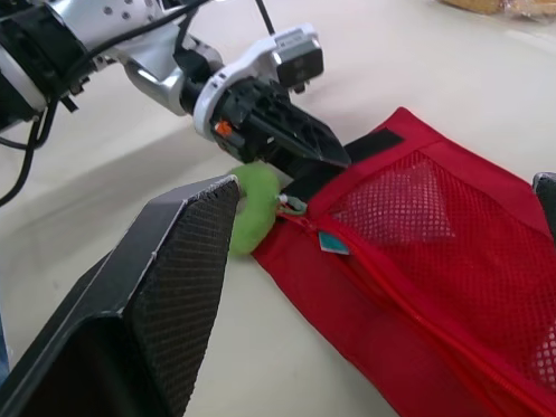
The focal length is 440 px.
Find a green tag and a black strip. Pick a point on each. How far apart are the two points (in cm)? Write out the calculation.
Green tag: at (330, 244), depth ~ 28.2 cm
Black strip: at (312, 176), depth ~ 32.3 cm
Difference across the image ~ 4.5 cm
Depth difference = 32.3 - 28.2 = 4.1 cm
Total distance = sqrt(difference across the image**2 + depth difference**2) = sqrt(4.5**2 + 4.1**2) = 6.1 cm
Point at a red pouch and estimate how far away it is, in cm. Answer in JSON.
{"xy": [444, 302], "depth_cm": 24.9}
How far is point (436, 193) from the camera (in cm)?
31.4
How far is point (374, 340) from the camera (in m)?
0.24
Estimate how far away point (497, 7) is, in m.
0.57
